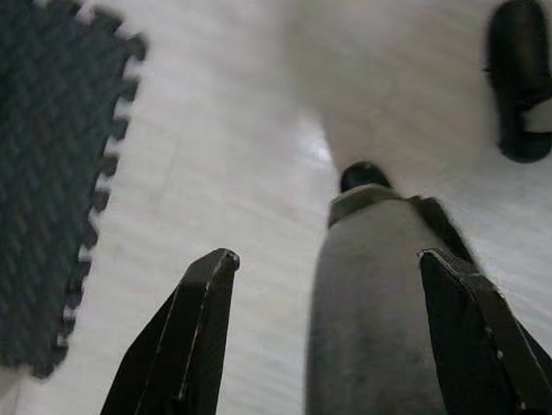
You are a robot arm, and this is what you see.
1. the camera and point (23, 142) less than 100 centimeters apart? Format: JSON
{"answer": true}
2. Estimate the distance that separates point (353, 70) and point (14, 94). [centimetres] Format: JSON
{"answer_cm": 44.4}
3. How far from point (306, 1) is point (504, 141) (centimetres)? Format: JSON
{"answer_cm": 29.6}
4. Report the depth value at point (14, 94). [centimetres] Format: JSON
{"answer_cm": 62.1}
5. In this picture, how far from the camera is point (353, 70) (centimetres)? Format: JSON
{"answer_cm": 56.9}
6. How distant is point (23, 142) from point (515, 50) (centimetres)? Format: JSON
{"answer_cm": 63.9}
